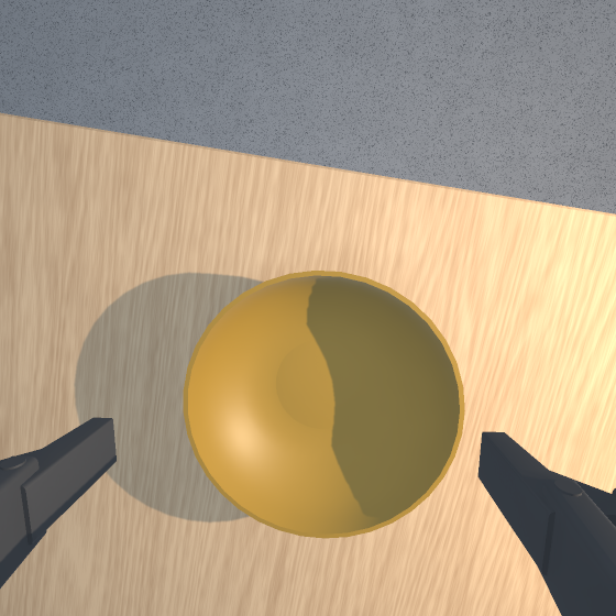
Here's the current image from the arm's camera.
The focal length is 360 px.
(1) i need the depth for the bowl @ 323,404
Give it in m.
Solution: approximately 0.268 m
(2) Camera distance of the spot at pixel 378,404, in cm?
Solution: approximately 26.4 cm
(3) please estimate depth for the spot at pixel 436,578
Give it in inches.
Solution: approximately 11.3 in
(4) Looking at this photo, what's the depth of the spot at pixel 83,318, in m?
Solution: approximately 0.276 m
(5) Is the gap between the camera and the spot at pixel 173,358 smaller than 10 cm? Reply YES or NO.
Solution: NO
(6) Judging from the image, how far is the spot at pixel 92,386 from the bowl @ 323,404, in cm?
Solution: approximately 18.4 cm
